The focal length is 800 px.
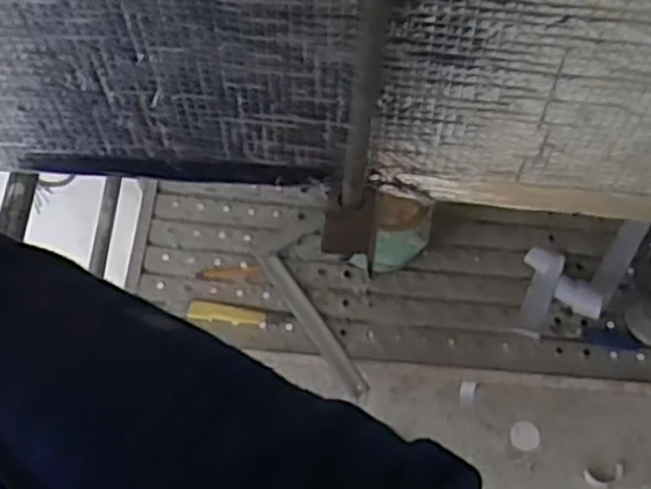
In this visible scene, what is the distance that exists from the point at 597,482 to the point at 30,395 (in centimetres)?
247.9

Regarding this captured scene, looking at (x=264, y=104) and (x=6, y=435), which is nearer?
(x=6, y=435)

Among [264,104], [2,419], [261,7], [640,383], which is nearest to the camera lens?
[2,419]

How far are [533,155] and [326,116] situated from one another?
0.093 metres

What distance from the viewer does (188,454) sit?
0.857 feet

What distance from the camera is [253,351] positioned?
4.790ft

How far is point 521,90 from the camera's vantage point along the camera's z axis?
32.0cm

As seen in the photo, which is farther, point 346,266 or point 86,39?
point 346,266

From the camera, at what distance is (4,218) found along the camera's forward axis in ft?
3.595

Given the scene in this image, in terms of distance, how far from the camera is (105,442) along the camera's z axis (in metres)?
0.259

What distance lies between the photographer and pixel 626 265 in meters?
1.462

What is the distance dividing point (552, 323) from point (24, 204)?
908 mm

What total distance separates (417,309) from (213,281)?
381mm

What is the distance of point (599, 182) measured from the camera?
1.210 ft

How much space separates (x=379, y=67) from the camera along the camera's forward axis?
0.320m

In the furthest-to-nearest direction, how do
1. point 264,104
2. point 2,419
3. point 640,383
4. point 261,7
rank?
point 640,383 → point 264,104 → point 261,7 → point 2,419

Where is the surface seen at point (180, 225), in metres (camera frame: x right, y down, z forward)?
(-0.274, -0.037, 1.509)

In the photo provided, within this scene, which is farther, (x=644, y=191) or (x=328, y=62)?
(x=644, y=191)

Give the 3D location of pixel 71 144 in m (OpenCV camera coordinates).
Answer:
(-0.122, -0.048, 0.382)

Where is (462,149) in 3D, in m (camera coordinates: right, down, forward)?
(0.061, -0.043, 0.359)

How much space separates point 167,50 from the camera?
0.324 m

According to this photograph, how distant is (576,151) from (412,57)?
0.089 m

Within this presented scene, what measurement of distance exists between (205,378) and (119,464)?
0.128 feet
